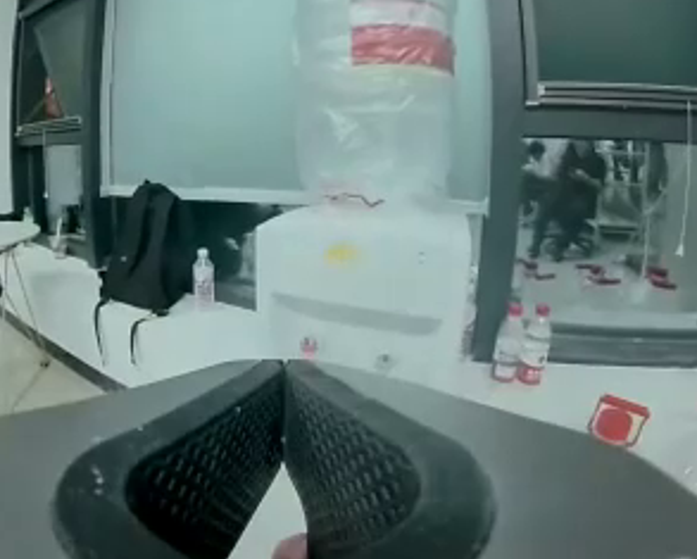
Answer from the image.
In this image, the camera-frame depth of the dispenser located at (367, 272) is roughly 1.6 feet.
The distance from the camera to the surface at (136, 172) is 4.5 feet.
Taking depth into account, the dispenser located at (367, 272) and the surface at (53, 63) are 7.3 feet apart.
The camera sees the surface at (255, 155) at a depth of 3.8 feet.
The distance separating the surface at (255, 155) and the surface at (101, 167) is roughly 2.8 feet.
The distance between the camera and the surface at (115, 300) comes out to 3.9 feet.
